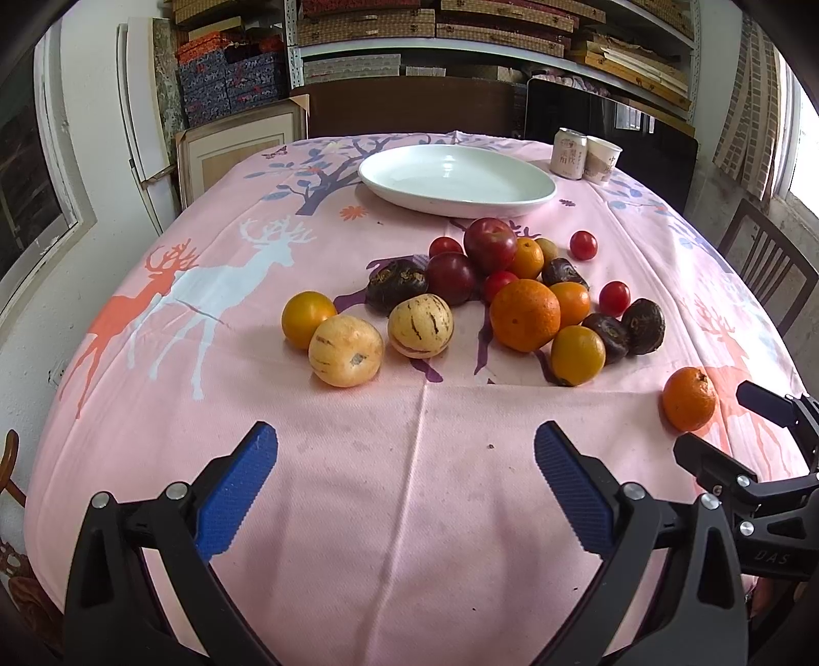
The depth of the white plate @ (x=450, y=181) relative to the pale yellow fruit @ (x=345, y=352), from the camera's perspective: farther.
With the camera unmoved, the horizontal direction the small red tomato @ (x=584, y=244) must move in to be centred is left.
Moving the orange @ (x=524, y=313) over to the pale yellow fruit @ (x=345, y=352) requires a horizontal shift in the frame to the left.
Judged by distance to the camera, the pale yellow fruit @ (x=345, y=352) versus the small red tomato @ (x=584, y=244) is closer.
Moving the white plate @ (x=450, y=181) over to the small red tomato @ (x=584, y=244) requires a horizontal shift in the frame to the right.
